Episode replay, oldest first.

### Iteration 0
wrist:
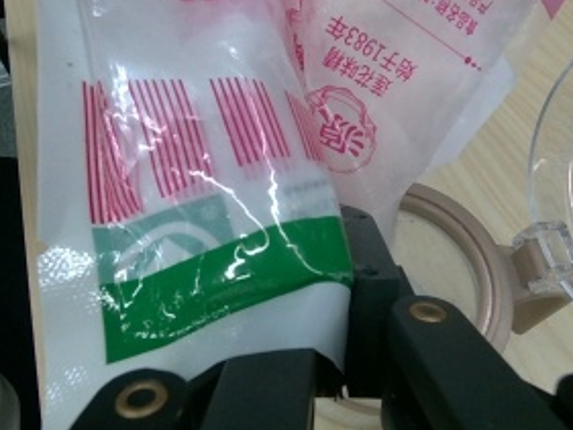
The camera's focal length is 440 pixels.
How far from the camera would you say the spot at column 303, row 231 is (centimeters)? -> 8.1 cm
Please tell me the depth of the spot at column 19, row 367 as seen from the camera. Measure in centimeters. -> 30.8 cm
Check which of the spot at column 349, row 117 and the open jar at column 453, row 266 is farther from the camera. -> the open jar at column 453, row 266

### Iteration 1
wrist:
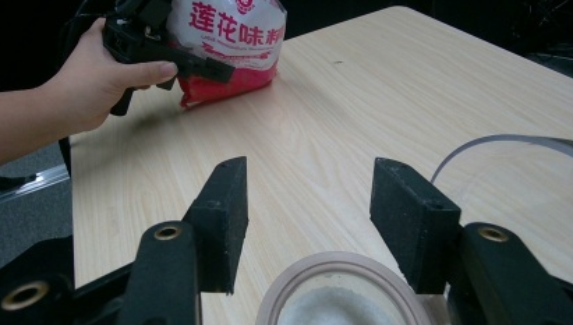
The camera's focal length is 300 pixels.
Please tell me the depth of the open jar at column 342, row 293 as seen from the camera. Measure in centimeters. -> 15.5 cm
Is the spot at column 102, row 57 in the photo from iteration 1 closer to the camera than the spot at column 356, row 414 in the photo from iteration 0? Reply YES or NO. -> NO
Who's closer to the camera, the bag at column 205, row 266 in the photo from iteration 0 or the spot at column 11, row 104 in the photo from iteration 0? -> the bag at column 205, row 266 in the photo from iteration 0
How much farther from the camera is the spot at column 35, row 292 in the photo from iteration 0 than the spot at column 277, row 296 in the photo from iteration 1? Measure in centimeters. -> 10.0 cm
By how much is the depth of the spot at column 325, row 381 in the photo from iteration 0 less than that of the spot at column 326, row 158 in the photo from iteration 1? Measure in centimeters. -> 24.6 cm
